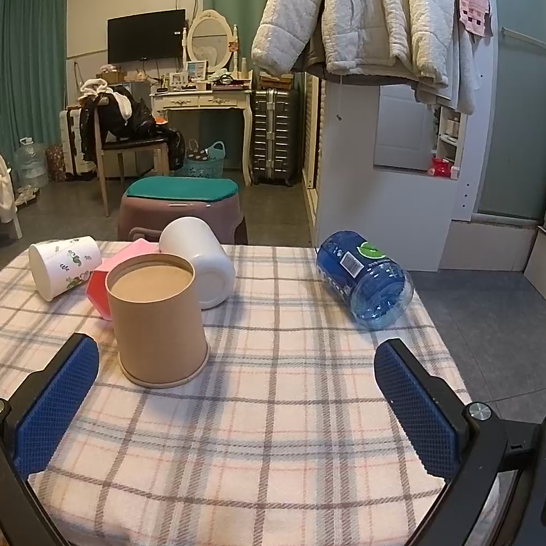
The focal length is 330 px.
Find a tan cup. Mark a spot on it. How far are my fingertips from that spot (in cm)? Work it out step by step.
Where the fingertips would meet: pixel (240, 333), depth ≈ 12.9 cm
Tan cup: pixel (157, 322), depth ≈ 23.1 cm
Ahead = object depth − fingertip depth = 23.1 − 12.9 = 10.2 cm
Right of the fingertips ≈ -6.0 cm
Down from the fingertips ≈ 2.2 cm
Distance = √(ahead² + right² + down²) = √(10.2² + (-6.0)² + 2.2²) = 12.0 cm
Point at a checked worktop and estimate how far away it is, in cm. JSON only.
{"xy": [265, 418], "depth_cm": 22.7}
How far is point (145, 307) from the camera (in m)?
0.224
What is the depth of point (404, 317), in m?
0.327
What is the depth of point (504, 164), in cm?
111.0
